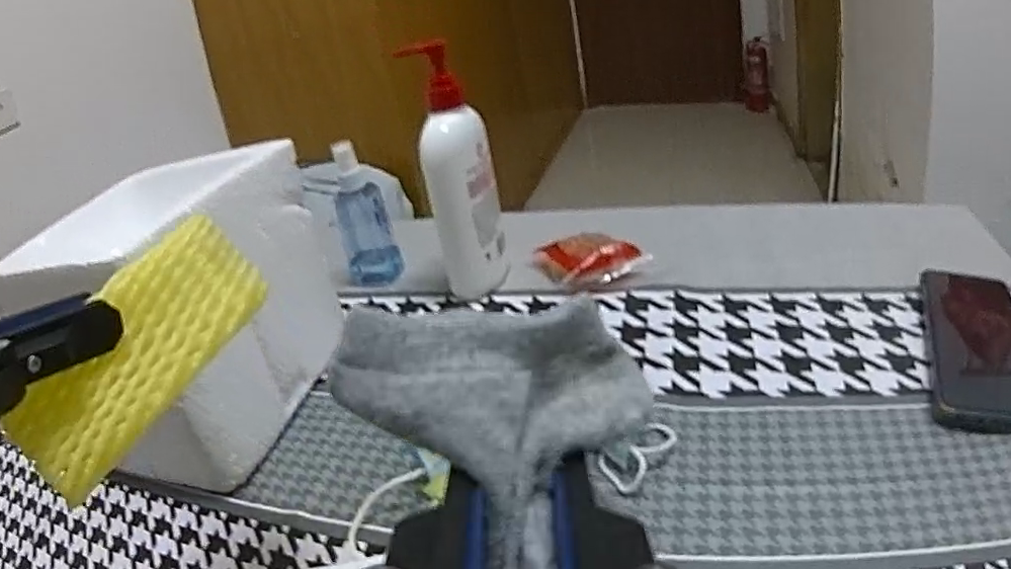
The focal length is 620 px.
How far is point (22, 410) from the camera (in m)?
0.162
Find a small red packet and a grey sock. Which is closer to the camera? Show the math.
Small red packet: at (579, 261), depth ~ 47.4 cm
Grey sock: at (501, 394), depth ~ 11.6 cm
Depths: 11.6 < 47.4
Answer: grey sock
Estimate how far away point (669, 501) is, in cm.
28.8
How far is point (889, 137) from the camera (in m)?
1.387
